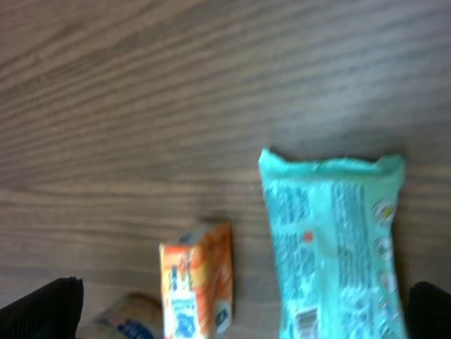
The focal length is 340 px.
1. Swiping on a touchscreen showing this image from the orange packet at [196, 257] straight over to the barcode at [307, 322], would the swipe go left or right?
Right
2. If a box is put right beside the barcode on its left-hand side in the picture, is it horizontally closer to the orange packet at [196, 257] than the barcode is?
Yes
